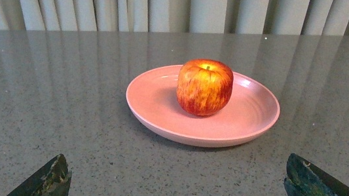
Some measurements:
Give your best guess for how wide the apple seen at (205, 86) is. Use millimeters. 66
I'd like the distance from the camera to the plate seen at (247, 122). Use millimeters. 324
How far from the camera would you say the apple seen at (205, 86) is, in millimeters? 297
